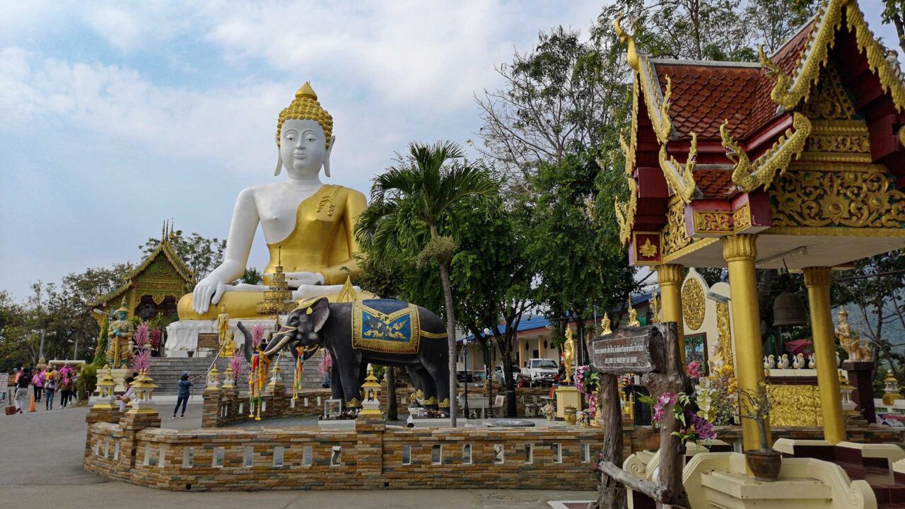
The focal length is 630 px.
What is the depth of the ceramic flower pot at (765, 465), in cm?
547.3
